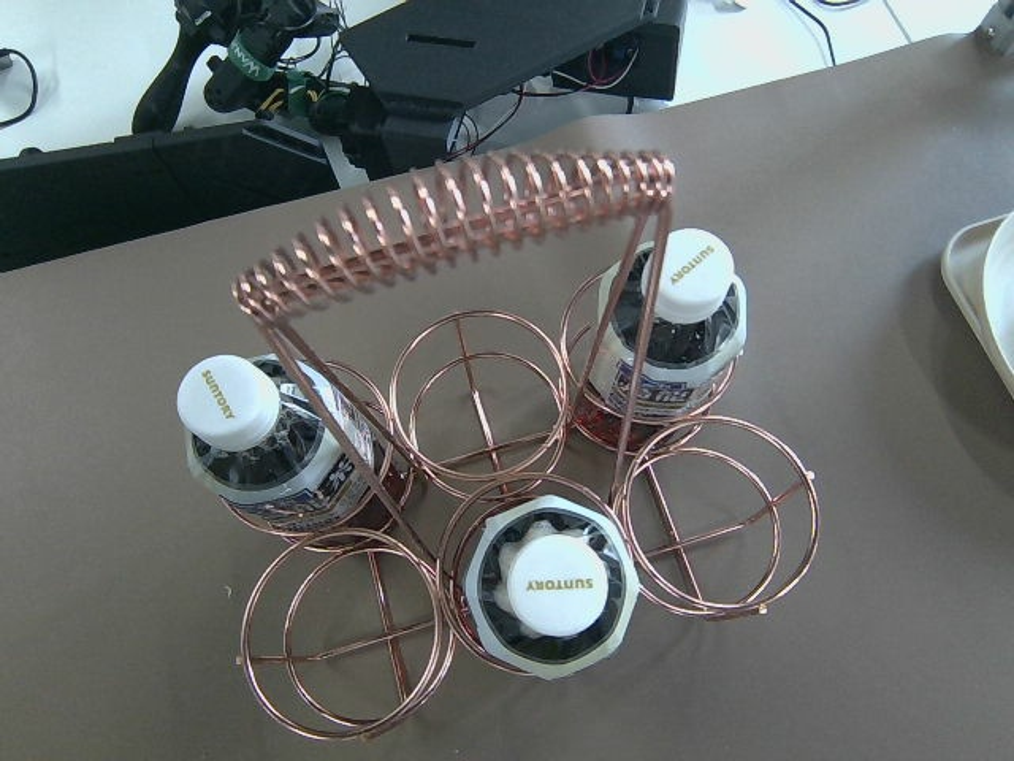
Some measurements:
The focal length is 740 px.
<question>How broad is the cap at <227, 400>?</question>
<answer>3.4 centimetres</answer>
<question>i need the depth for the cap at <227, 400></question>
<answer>24.8 centimetres</answer>
